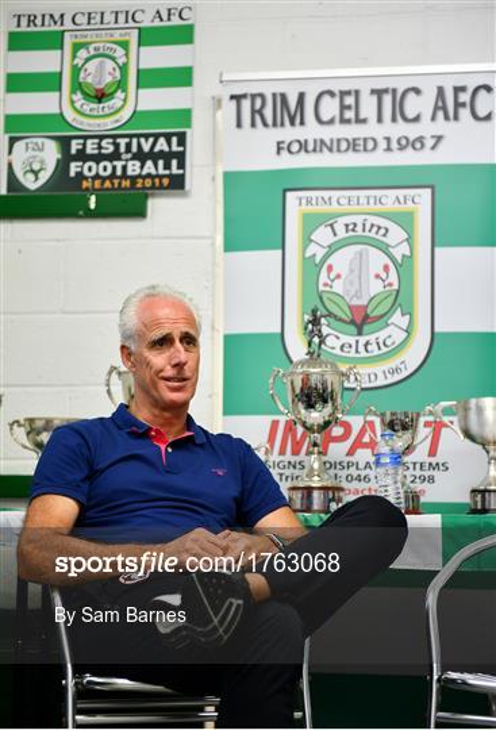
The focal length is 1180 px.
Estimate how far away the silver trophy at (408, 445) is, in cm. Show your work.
Edge pixels: (408, 410), (406, 512)
Real span ≈ 25.0 cm
Apparent span = √((408 - 406)² + (512 - 410)²) = 102 px
Depth = focal length × real span / apparent span = 1180 × 25.0 / 102 = 289.2 cm
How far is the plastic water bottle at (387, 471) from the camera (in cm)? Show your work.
Edge pixels: (390, 432), (392, 504)
Real span ≈ 16.1 cm
Apparent span = √((392 - 390)² + (504 - 432)²) = 72 px
Depth = focal length × real span / apparent span = 1180 × 16.1 / 72 = 263.9 cm
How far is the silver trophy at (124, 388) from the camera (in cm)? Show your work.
Edge pixels: (112, 364), (116, 407)
Real span ≈ 11.6 cm
Apparent span = √((116 - 112)² + (407 - 364)²) = 43 px
Depth = focal length × real span / apparent span = 1180 × 11.6 / 43 = 318.3 cm
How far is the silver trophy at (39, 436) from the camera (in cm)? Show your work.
Edge pixels: (12, 421), (79, 420)
Real span ≈ 17.9 cm
Apparent span = √((79 - 12)² + (421 - 420)²) = 67 px
Depth = focal length × real span / apparent span = 1180 × 17.9 / 67 = 315.3 cm
